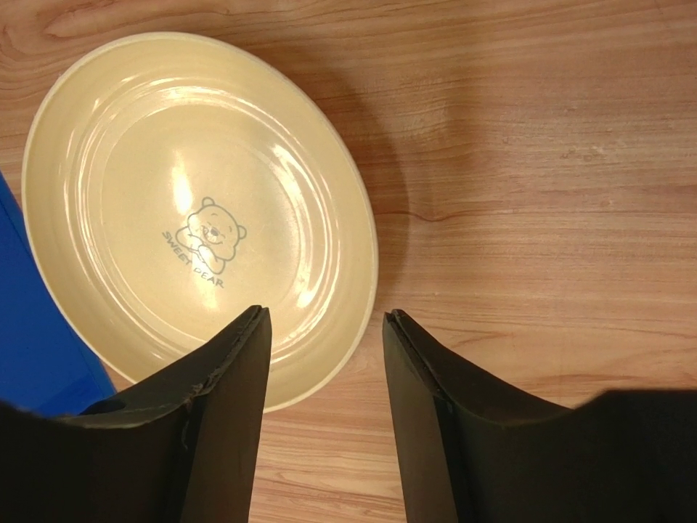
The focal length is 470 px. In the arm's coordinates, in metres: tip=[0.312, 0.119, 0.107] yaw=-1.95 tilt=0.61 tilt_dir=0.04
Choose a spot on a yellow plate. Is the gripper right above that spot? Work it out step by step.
Yellow plate: pixel (194, 218)
Where the gripper would land: (365, 251)
Gap right in the image ≈ -0.098 m
Gap up in the image ≈ 0.005 m
Image right, in the arm's axes = (cos(yaw), sin(yaw)) = (cos(-1.95), sin(-1.95)) = (-0.370, -0.929)
Image up, in the arm's axes = (-sin(yaw), cos(yaw)) = (0.929, -0.370)
Move = gap right · image right + gap up · image up = -0.098 · (-0.370, -0.929) + 0.005 · (0.929, -0.370) = (0.041, 0.089) m
Goal = tip + move = (0.312, 0.119) + (0.041, 0.089) = (0.353, 0.208) m
Distance to move = √(0.041² + 0.089²) = 0.098 m
Lined up (within 0.02 m)? 0.098 ≥ 0.02, so no
